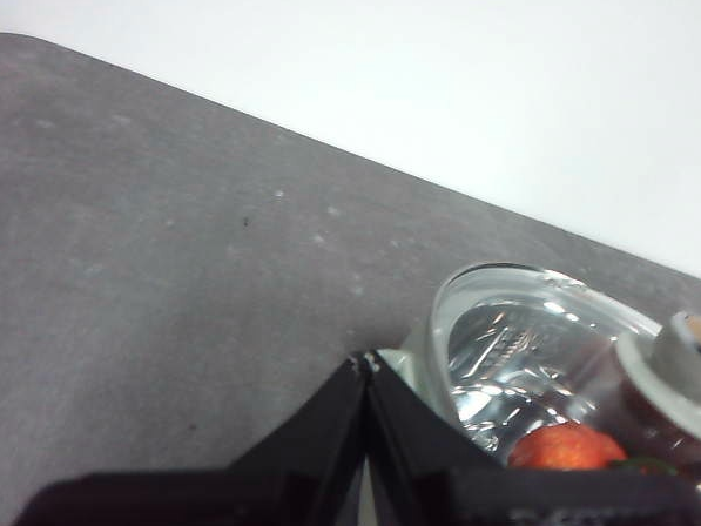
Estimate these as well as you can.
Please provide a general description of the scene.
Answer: The photograph shows a dark grey, lightly speckled surface set against a plain white background. At the lower right is a shiny container with a pale rim, with a rounded red item and a pale object at the right edge of the view. Part of a black gripper extends across the bottom of the picture.
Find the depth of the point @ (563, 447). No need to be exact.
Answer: roughly 28 centimetres
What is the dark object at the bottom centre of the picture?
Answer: It appears to be the black gripper through which the camera is viewing the scene.
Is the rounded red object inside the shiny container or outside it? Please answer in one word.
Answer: Inside
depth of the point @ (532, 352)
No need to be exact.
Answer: roughly 35 centimetres
